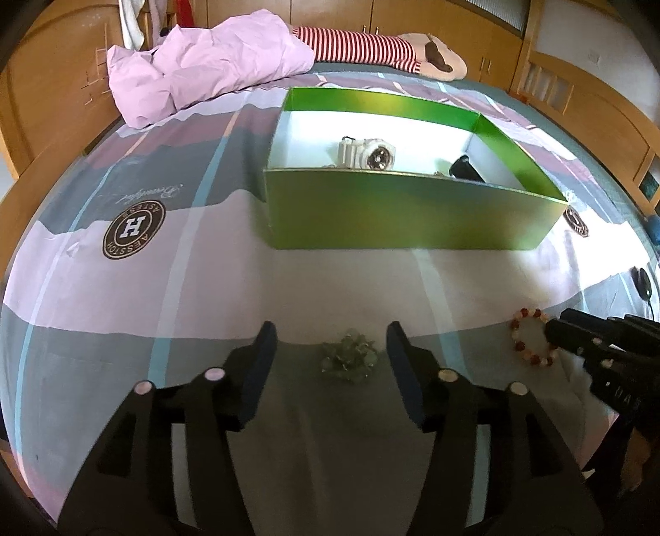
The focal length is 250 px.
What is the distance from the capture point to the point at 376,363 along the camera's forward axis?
147 mm

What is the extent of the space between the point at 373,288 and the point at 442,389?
0.115 metres

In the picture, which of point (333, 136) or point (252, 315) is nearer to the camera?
point (252, 315)

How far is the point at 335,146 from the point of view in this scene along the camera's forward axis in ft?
0.986

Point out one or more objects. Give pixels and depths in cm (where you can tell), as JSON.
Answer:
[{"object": "black band", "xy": [466, 169]}, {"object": "striped plush toy", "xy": [371, 48], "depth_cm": 75.4}, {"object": "green box", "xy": [413, 215], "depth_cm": 17.3}, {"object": "white watch", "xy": [365, 153], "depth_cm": 23.6}, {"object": "pink quilt", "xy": [198, 70], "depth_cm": 37.0}]

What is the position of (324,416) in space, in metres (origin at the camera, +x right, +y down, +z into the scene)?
(-0.003, 0.088, 0.125)

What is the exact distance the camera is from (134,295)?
0.524 ft

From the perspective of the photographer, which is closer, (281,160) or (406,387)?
(406,387)

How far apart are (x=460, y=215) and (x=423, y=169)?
0.448ft

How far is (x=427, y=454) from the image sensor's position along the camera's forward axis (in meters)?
0.110

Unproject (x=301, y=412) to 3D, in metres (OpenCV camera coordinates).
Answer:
(-0.016, 0.086, 0.126)

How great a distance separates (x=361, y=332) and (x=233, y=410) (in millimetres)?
110

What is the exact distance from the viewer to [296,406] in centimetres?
12.8

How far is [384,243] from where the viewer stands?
7.78 inches

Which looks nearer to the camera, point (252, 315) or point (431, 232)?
point (252, 315)

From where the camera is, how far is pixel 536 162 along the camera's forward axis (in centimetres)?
38.3

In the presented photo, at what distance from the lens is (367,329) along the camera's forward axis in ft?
0.528

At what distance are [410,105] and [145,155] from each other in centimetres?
39.7
